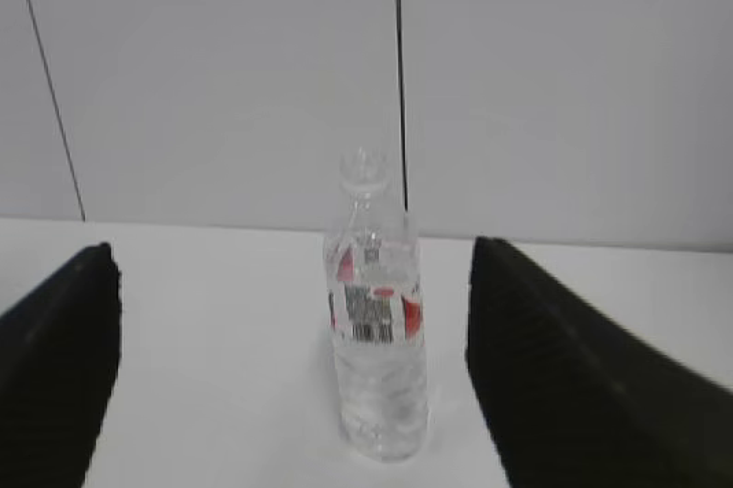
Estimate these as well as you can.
[request] Say whether I should move up or down, in my camera's view, to point at the bottle.
(A) up
(B) down
[reply] (B)
[request] I need to center on the bottle. Shift left or right?
(A) right
(B) left
[reply] (A)
[request] Along the approach axis, how far is the bottle ahead of the jaws?
(A) 13.2 cm
(B) 20.9 cm
(C) 8.4 cm
[reply] (B)
